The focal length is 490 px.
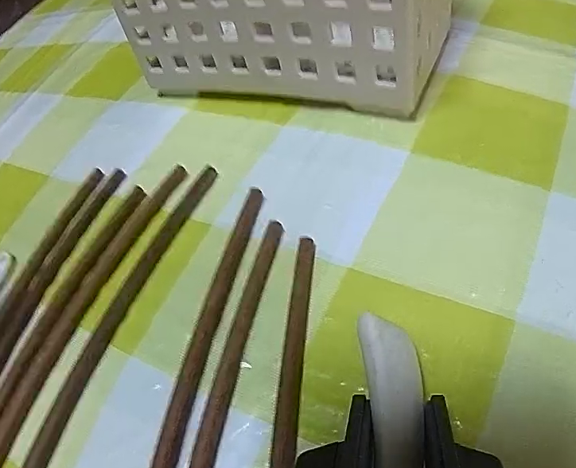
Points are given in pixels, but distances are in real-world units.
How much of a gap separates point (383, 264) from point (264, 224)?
4.8 centimetres

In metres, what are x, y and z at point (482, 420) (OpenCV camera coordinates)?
(0.053, 0.052, 0.121)

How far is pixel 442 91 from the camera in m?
0.21

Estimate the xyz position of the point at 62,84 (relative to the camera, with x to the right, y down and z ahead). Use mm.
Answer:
(-157, -103, 300)

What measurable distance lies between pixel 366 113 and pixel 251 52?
0.06m

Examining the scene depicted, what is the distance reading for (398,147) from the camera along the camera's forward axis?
19.1 cm

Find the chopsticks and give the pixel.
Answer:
(199,372)

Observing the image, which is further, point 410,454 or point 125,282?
point 125,282

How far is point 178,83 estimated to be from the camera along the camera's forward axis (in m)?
0.24

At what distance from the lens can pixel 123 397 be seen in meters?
0.15

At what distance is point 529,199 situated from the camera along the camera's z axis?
16.3cm

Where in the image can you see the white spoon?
(390,356)

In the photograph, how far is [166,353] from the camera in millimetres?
158

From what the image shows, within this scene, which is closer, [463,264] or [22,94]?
[463,264]

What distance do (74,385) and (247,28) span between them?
0.496 ft

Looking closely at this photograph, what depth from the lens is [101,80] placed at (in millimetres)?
286

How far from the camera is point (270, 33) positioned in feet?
0.63

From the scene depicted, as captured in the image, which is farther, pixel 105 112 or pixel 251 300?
pixel 105 112

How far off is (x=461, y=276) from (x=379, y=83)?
86 millimetres
